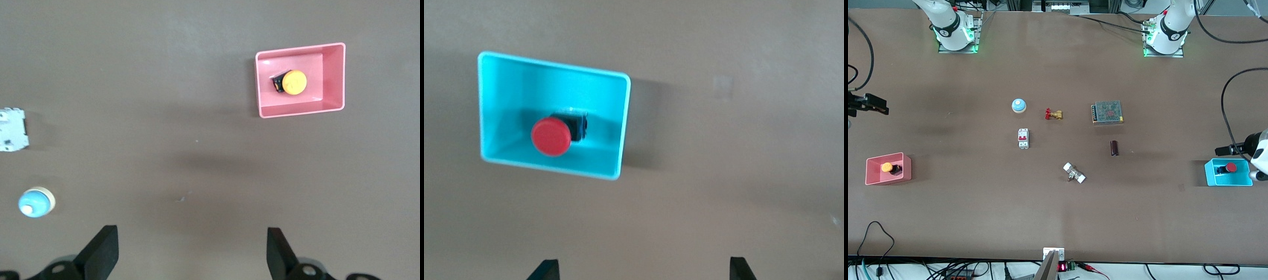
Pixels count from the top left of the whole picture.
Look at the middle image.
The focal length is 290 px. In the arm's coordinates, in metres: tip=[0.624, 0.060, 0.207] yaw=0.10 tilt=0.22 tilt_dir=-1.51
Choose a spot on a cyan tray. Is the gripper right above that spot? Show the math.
Cyan tray: at (623, 123)
Going straight down, the gripper lands at: (657, 153)
Offset right in the picture ≈ -0.031 m
Offset up in the picture ≈ 0.053 m
Picture right, in the arm's axes = (cos(yaw), sin(yaw)) = (cos(0.10), sin(0.10)) = (0.995, 0.100)
Picture up, in the arm's axes = (-sin(yaw), cos(yaw)) = (-0.100, 0.995)
Move = offset right × picture right + offset up × picture up = -0.031 × (0.995, 0.100) + 0.053 × (-0.100, 0.995) = (-0.036, 0.050) m
Goal = tip + move = (0.624, 0.060) + (-0.036, 0.050) = (0.588, 0.110) m
Distance to move = √((-0.036)² + 0.050²) = 0.062 m
Lined up (within 0.02 m)? 0.062 ≥ 0.02, so no
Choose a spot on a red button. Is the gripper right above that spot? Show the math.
Red button: at (549, 137)
Going straight down, the gripper lands at: (657, 153)
Offset right in the picture ≈ -0.102 m
Offset up in the picture ≈ 0.043 m
Picture right, in the arm's axes = (cos(yaw), sin(yaw)) = (cos(0.10), sin(0.10)) = (0.995, 0.100)
Picture up, in the arm's axes = (-sin(yaw), cos(yaw)) = (-0.100, 0.995)
Move = offset right × picture right + offset up × picture up = -0.102 × (0.995, 0.100) + 0.043 × (-0.100, 0.995) = (-0.106, 0.033) m
Goal = tip + move = (0.624, 0.060) + (-0.106, 0.033) = (0.518, 0.093) m
Distance to move = √((-0.106)² + 0.033²) = 0.111 m
Lined up (within 0.02 m)? 0.111 ≥ 0.02, so no
